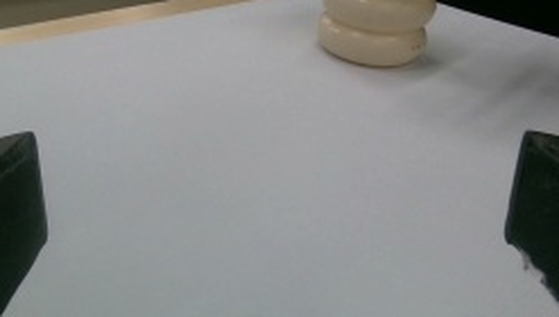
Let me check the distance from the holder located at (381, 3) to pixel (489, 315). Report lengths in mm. 272 mm
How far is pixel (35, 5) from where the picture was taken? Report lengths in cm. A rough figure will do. 146 cm
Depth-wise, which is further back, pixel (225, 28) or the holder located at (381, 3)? Pixel (225, 28)
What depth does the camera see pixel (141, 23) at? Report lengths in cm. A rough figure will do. 49 cm
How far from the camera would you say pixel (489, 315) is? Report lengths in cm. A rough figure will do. 23 cm
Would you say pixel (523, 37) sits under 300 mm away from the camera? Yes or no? No
